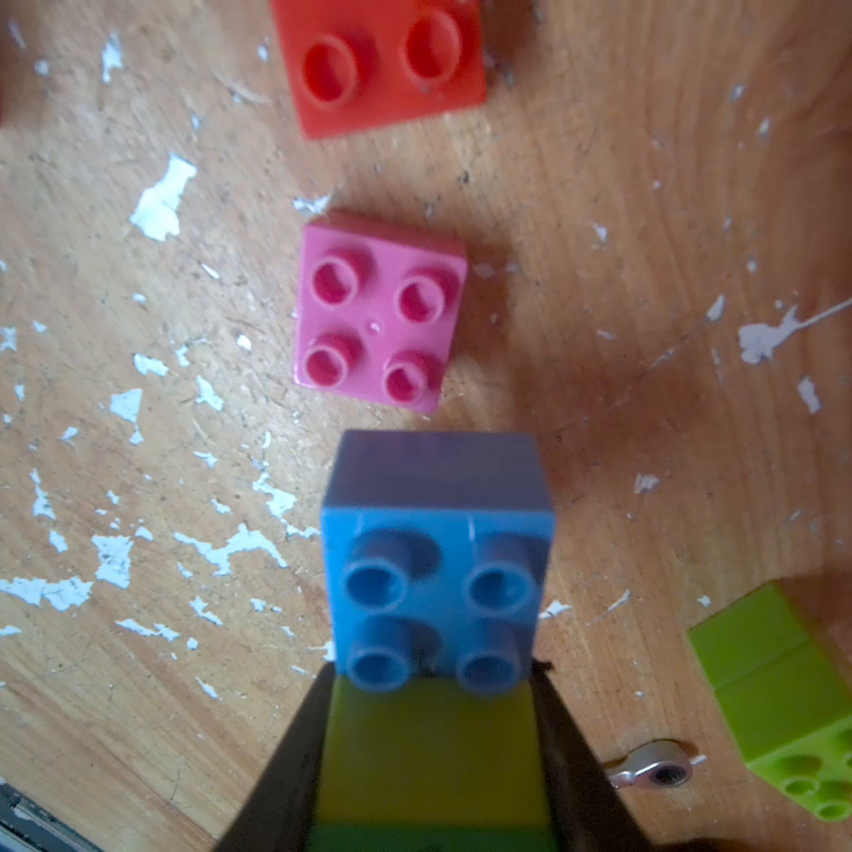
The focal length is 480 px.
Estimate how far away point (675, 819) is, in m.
0.210
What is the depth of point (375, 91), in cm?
7.8
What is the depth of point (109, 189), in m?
0.105
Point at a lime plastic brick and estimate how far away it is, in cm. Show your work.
Location: (432, 758)
Edge pixels: (323, 750), (541, 756)
Span in the image = √((541 - 323)² + (756 - 750)²) = 218 px
True span ≈ 3.3 cm
Distance from the camera = focal length × true span / span in the image = 480 × 3.3 / 218 = 7.3 cm
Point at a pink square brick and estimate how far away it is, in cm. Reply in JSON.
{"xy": [380, 279], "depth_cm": 9.1}
